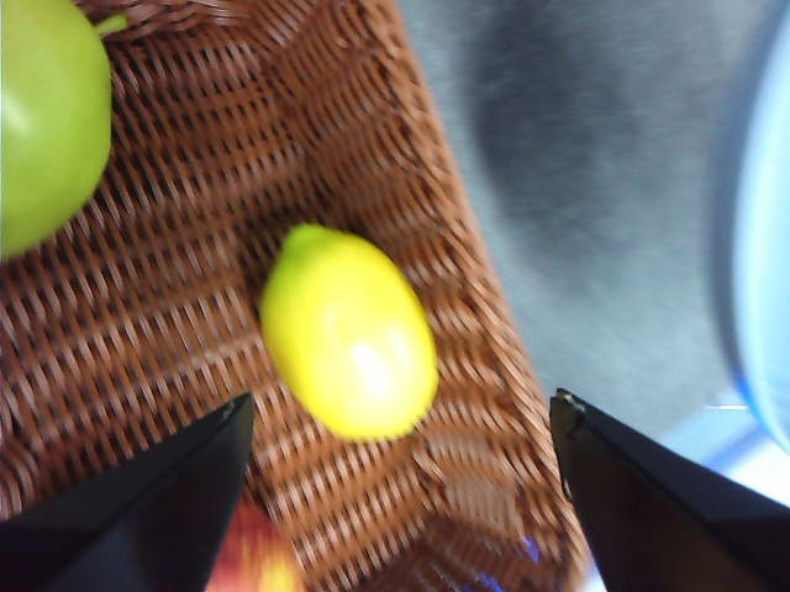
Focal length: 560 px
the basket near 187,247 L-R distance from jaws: 8.2 cm left.
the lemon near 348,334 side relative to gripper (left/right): Left.
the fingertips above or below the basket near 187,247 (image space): Below.
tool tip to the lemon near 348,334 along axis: 4.9 cm.
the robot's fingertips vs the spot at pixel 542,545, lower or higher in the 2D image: Higher.
